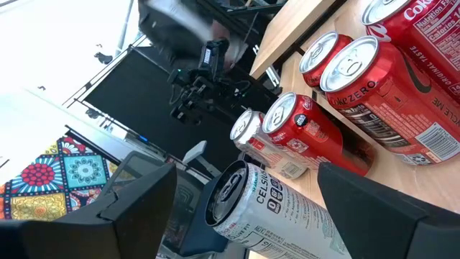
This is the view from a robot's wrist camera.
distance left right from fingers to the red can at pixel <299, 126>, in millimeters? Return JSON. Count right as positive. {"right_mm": 62}
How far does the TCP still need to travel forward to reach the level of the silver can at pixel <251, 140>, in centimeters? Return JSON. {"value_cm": 22.9}
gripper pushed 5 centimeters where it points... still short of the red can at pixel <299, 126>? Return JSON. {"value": true}
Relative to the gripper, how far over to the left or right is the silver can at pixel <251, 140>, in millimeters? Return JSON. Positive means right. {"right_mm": 26}
